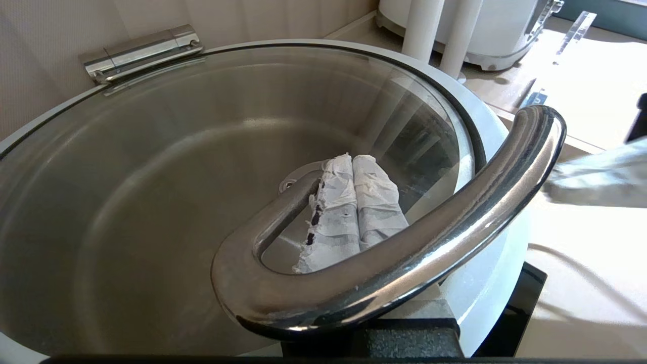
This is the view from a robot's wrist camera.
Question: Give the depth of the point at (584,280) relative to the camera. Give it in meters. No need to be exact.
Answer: 0.31 m

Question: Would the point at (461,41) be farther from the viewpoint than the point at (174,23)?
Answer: Yes

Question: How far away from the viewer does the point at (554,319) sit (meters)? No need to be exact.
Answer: 0.28 m

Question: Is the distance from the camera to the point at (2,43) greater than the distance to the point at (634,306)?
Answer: No

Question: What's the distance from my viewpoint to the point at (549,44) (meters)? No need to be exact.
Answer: 0.64 m

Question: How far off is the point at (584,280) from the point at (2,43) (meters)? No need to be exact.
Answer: 0.54 m

